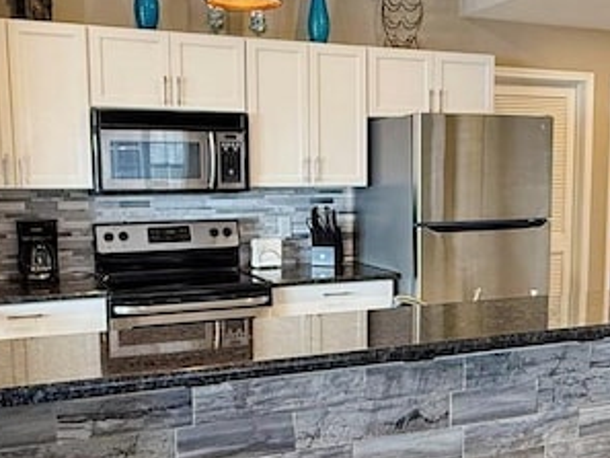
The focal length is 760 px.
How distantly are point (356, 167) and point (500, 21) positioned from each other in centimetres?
146

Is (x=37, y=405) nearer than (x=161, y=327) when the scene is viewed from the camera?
Yes

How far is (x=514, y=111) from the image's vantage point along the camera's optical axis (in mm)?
4823

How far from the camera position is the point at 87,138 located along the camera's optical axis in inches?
141

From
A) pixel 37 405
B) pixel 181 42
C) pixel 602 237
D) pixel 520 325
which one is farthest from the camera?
pixel 602 237

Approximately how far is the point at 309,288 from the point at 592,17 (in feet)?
8.08

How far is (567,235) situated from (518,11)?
4.96 feet

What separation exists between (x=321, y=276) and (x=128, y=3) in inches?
65.7

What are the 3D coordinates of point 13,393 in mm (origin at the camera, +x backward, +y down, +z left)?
(-1251, 266, 465)

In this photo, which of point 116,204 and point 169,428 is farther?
point 116,204

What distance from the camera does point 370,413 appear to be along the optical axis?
167 cm

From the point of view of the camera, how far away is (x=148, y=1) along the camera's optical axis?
3.76m

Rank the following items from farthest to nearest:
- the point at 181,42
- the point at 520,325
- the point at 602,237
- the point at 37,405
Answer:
the point at 602,237, the point at 181,42, the point at 520,325, the point at 37,405

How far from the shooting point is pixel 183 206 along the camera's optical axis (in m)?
4.05

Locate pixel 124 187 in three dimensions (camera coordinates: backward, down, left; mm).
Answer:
(-3615, -184, 827)

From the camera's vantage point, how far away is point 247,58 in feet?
12.6

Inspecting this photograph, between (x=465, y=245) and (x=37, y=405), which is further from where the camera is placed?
(x=465, y=245)

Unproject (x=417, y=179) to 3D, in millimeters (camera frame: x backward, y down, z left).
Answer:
(-3671, -235, -550)

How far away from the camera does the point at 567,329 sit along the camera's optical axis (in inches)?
64.0

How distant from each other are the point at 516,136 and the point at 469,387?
233 centimetres

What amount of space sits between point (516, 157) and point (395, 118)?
649 mm

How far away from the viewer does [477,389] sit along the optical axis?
1.76 m

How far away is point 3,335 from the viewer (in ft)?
10.7
